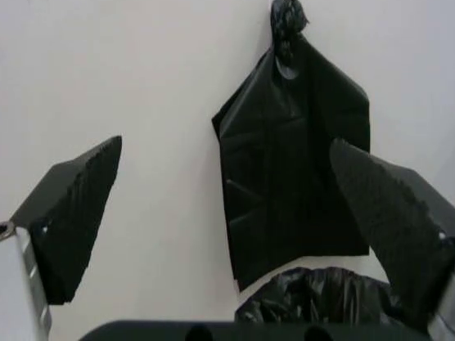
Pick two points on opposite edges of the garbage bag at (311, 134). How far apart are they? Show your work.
Actual size ≈ 30.2 cm
Edges: (219, 146), (369, 127)
Size in the image = √((369 − 219)² + (146 − 127)²) = 151 px
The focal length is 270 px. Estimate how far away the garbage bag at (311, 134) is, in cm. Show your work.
Distance = focal length × actual size ÷ size in the image = 270 × 30.2 ÷ 151 = 54.0 cm
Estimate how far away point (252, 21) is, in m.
0.517
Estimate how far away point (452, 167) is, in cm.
61.6
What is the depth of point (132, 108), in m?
0.512
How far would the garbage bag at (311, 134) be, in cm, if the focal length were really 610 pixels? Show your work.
Distance = focal length × actual size ÷ size in the image = 610 × 30.2 ÷ 151 = 122.0 cm
